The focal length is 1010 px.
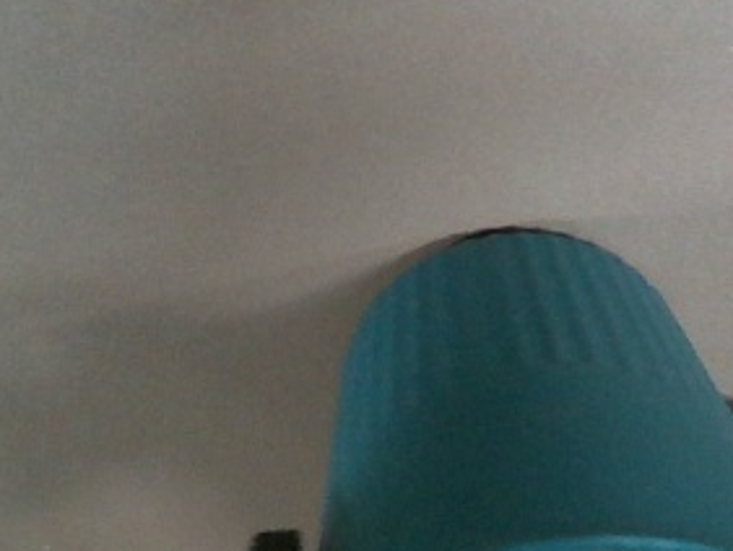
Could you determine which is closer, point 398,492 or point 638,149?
point 398,492

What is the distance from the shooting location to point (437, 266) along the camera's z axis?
197 millimetres

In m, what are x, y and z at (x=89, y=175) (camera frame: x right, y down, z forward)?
(-0.055, -0.020, 0.201)

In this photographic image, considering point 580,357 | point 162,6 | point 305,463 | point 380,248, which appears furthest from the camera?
point 305,463

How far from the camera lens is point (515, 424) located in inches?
5.61

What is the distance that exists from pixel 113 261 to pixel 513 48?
9.2 cm

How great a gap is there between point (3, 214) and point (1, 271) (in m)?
0.013

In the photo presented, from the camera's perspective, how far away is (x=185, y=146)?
0.197 m

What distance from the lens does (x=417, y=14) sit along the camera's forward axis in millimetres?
182

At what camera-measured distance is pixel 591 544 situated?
121 millimetres

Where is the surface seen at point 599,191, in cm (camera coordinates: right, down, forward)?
(4.6, -1.7, 19.6)

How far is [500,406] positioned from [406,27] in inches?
2.96

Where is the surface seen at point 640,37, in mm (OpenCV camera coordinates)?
(51, -44, 181)

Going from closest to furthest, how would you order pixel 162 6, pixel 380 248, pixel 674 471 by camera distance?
pixel 674 471
pixel 162 6
pixel 380 248

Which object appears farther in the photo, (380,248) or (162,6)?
(380,248)

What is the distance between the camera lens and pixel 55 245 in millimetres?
209

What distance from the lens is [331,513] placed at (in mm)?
156

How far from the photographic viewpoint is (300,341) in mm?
216

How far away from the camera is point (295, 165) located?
0.197 meters

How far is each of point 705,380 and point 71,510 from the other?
149 millimetres

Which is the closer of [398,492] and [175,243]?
[398,492]

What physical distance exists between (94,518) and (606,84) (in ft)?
0.503
